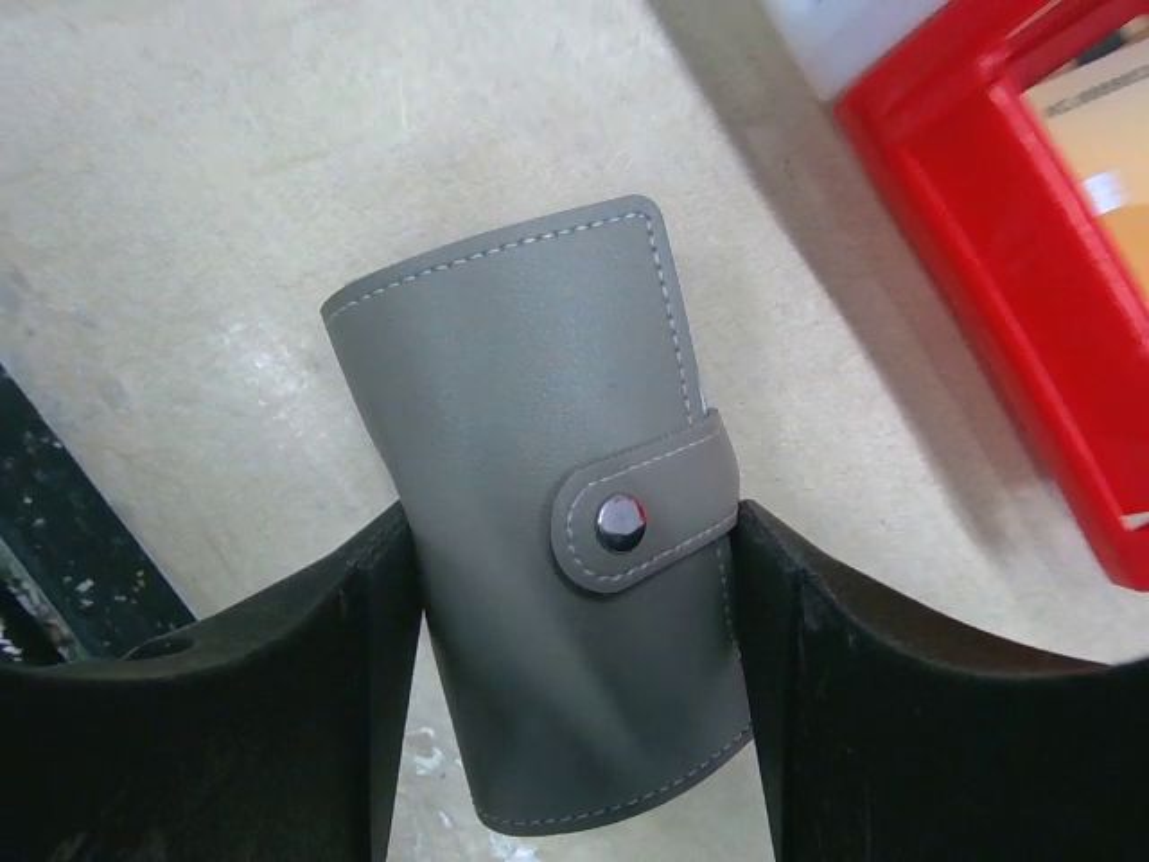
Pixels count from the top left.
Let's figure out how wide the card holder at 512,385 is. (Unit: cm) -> 6.0 cm
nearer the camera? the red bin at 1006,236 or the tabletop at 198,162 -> the red bin
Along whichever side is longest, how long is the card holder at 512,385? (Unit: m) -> 0.103 m
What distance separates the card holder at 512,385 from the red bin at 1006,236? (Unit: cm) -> 9.8 cm
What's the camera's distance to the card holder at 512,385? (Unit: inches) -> 4.6 in
